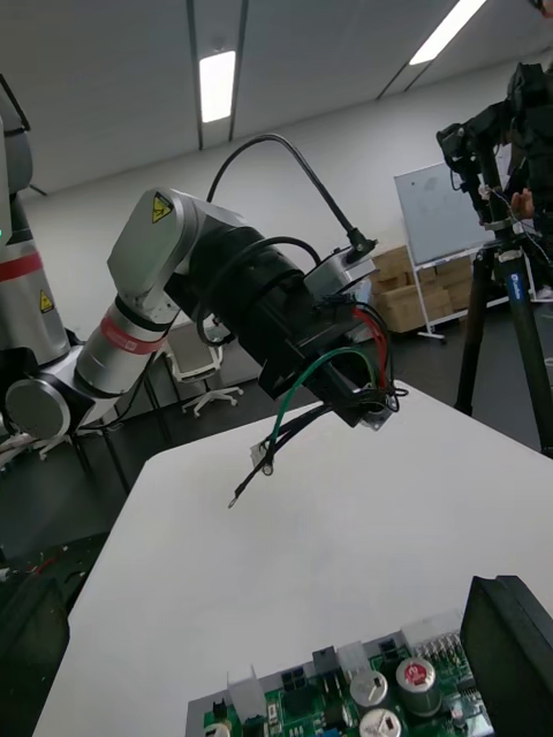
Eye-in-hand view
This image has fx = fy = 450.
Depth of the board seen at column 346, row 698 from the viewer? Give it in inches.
About 8.6 in from the camera.
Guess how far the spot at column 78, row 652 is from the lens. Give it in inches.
About 21.3 in from the camera.
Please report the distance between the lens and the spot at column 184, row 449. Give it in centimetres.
The depth is 122.7 cm.
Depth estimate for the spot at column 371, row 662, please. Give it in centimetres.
23.0 cm.
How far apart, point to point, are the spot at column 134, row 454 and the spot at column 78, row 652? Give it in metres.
approx 3.481 m
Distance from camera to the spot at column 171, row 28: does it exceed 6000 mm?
No.
